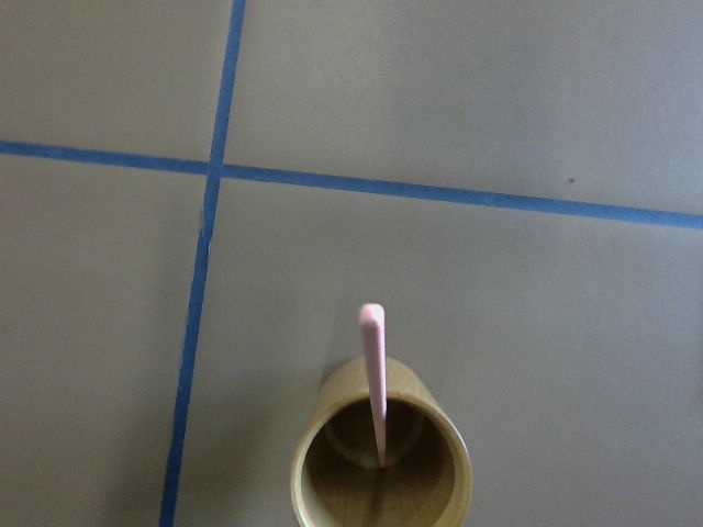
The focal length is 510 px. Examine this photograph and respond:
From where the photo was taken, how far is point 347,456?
0.33 m

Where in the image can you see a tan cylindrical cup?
[381, 467]

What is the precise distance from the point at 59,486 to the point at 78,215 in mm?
192

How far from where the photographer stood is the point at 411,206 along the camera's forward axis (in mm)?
369

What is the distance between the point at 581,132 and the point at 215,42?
0.28 meters

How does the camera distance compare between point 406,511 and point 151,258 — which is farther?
point 151,258

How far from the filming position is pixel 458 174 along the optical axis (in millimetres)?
371

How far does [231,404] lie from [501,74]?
12.22 inches

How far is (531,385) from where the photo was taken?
35.7cm

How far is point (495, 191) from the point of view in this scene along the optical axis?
369mm

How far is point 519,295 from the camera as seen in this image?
36.3cm

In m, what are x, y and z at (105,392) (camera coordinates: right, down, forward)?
(-0.175, 0.093, 0.359)

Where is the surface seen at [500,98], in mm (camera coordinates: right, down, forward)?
(109, -121, 375)

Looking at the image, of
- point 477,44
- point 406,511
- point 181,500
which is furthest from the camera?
point 477,44

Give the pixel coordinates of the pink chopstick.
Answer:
[374,374]

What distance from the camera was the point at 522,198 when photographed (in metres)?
0.37

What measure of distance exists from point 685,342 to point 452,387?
169mm

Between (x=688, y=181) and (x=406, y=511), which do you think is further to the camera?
(x=688, y=181)

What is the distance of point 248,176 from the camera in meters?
0.37
